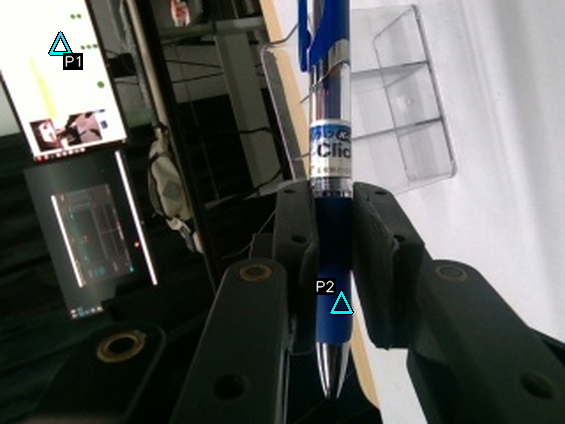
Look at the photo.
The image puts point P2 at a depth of 3.9 in.
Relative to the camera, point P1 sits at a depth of 51.0 in.
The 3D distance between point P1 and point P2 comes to 59.8 in.
